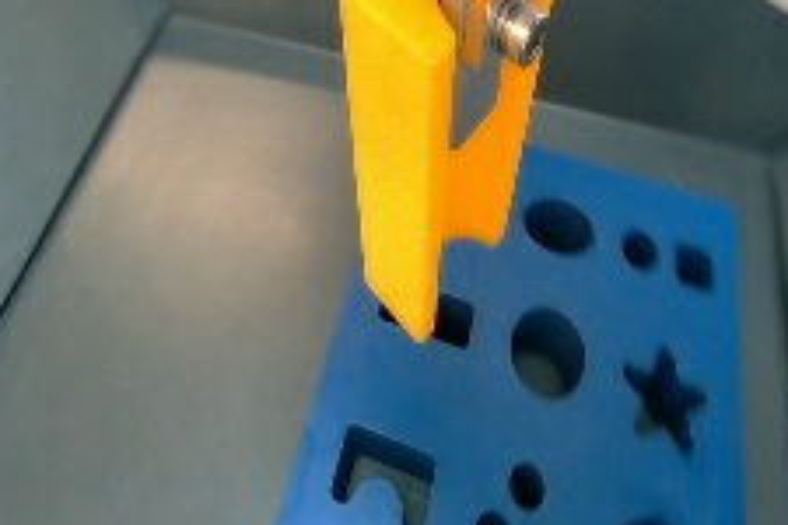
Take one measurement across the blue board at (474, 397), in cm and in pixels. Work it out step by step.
Physical span ≈ 23.4 cm
Edge pixels: (320, 397), (740, 397)
Span in pixels = 740 - 320 = 420 px
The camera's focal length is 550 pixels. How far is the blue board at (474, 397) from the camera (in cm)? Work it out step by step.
Depth = focal length * physical span / span in pixels = 550 * 23.4 / 420 = 30.6 cm
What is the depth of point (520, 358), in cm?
35.8
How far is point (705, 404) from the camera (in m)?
0.30
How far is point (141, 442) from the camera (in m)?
0.35
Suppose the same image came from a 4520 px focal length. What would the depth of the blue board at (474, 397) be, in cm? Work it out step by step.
Depth = focal length * physical span / span in pixels = 4520 * 23.4 / 420 = 251.8 cm
